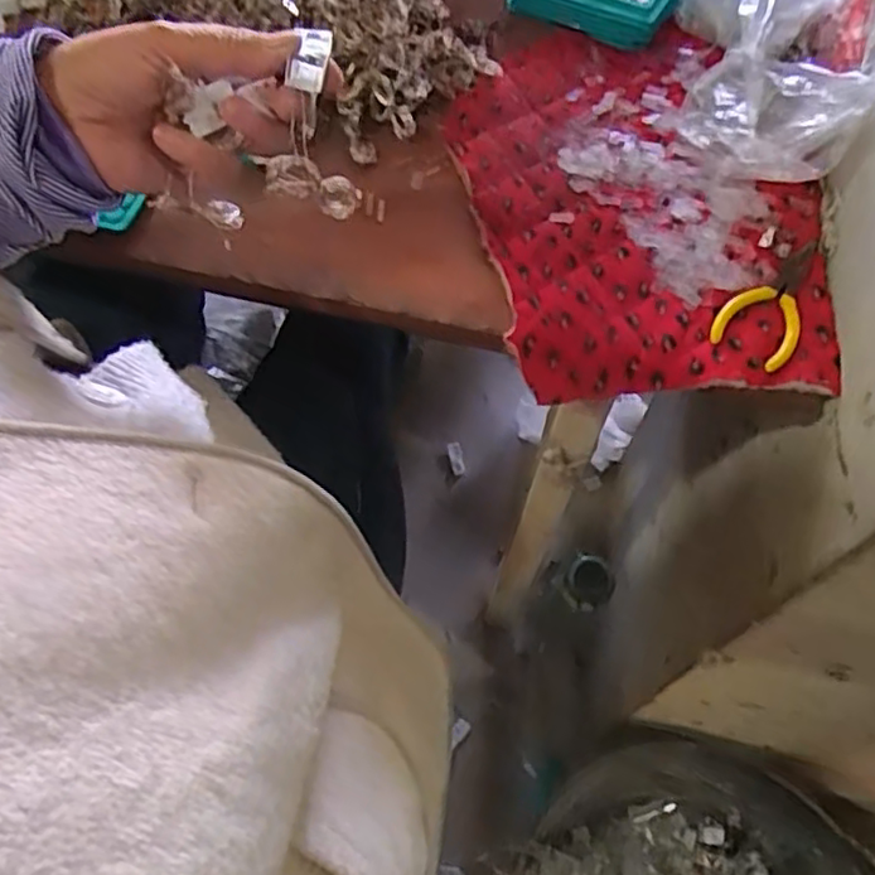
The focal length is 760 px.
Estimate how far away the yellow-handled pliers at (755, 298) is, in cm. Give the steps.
Edge pixels: (710, 342), (817, 244)
Actual span across the view ~ 9.8 cm
Span in pixels = sqrt((817 - 710)**2 + (342 - 244)**2) = 145 px
Depth = focal length * actual span / span in pixels = 760 * 9.8 / 145 = 51.4 cm
